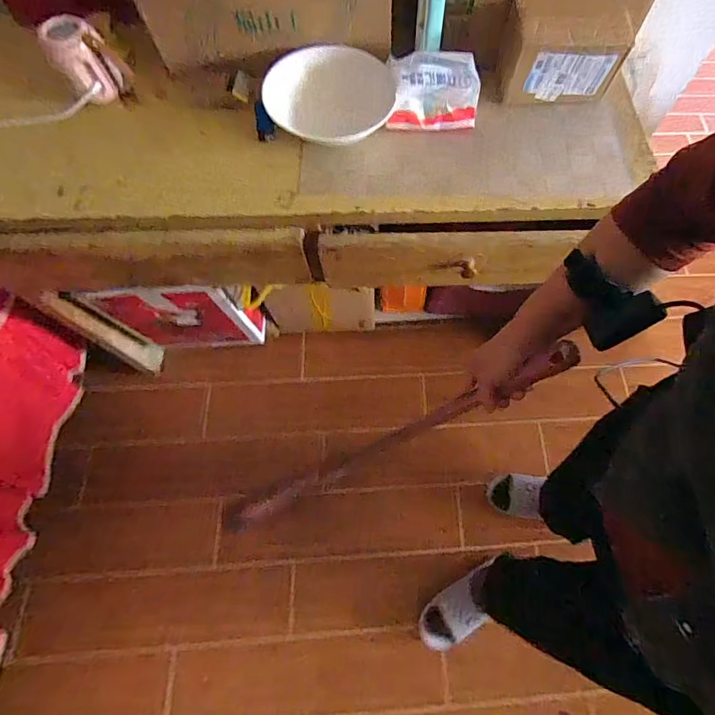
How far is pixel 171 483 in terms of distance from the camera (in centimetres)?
128.5

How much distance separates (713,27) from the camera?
2.857 feet

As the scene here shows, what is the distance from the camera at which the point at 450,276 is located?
29.92 inches

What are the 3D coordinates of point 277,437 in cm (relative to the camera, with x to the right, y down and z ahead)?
(-20.8, 20.3, 131.2)

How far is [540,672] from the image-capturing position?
112.0cm

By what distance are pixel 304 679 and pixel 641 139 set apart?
4.268 ft

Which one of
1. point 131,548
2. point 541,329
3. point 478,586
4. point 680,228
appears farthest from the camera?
point 131,548

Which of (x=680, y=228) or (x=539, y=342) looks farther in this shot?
(x=539, y=342)

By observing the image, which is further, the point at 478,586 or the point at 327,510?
the point at 327,510

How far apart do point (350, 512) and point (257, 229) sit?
823 mm

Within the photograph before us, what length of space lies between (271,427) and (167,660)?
20.59 inches

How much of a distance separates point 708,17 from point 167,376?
63.31 inches

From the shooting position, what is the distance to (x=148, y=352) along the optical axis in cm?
126.9

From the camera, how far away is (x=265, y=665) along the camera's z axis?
3.783 ft

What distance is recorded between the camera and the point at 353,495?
1.253 metres

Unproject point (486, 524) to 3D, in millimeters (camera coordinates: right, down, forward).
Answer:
(344, 426, 1232)

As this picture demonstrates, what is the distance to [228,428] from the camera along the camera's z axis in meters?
1.349

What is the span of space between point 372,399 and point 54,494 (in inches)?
30.41

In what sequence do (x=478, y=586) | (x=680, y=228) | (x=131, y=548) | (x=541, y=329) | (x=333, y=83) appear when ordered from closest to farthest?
(x=680, y=228), (x=541, y=329), (x=333, y=83), (x=478, y=586), (x=131, y=548)

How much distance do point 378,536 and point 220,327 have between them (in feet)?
2.156

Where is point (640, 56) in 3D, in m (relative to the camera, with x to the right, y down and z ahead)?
(0.665, -0.708, 0.916)

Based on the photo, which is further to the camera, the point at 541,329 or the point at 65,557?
the point at 65,557

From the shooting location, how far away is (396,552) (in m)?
1.223
